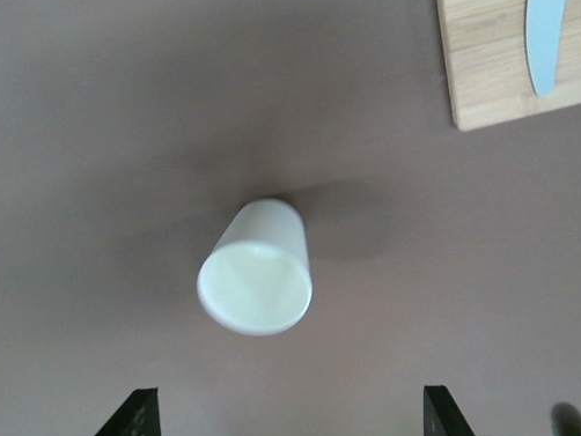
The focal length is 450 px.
For this photo, is the point at 398,83 or the point at 184,383 closer to the camera?
The point at 398,83.

Given the point at 410,208 and the point at 166,384, return the one farther from the camera.
The point at 166,384.

Looking at this photo, what's the depth of the point at 173,142? Report lengths in cm. No need to be exact.
Approximately 34 centimetres.

dist the point at 184,383 to the point at 568,78? Report lengths in cm. No need to be exact.
Approximately 44 centimetres.

Report the depth value at the point at 568,78. Report lengths in cm. No need to be exact.
Approximately 28 centimetres.

